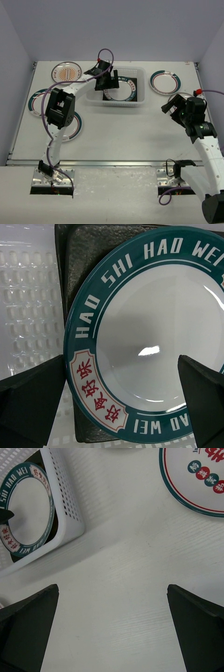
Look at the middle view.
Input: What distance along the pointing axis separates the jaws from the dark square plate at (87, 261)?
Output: Something like 1.6 in.
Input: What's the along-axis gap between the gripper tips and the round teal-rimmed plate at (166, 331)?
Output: The round teal-rimmed plate at (166, 331): 1.2 in.
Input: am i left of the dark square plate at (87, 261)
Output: No
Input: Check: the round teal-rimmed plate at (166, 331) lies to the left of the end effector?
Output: No
